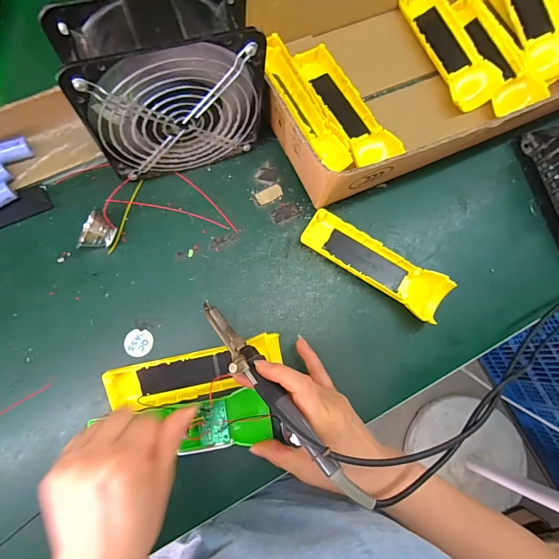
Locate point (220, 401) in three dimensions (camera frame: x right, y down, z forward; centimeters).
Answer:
(-5.4, 11.2, 31.4)

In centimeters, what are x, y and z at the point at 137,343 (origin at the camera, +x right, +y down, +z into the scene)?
(-14.1, 6.4, 34.0)

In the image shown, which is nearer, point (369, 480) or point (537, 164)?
point (369, 480)

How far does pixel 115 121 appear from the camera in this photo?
10.88 inches

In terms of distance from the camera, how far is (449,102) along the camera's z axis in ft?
1.38

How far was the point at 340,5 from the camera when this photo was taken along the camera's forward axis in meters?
0.42

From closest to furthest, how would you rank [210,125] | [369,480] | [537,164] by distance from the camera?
1. [369,480]
2. [210,125]
3. [537,164]

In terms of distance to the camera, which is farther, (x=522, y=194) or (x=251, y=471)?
(x=522, y=194)

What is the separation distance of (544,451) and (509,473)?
4.82 inches

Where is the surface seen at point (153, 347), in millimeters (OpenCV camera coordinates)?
(-126, 68, 342)

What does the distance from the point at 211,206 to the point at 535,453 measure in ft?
4.17

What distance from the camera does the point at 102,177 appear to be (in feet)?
1.21

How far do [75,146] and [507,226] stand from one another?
0.49m

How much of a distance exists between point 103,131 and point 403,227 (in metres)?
0.31

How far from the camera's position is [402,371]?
0.36 meters

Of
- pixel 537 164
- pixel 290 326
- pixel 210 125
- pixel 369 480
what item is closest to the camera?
pixel 369 480

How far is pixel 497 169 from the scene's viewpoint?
42.4 centimetres

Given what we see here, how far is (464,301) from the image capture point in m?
0.39

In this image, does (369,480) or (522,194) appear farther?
(522,194)

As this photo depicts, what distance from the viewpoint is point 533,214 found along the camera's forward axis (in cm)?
42.0

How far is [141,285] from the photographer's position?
35.4cm

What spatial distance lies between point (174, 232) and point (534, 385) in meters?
1.06

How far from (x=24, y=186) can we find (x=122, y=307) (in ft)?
0.53
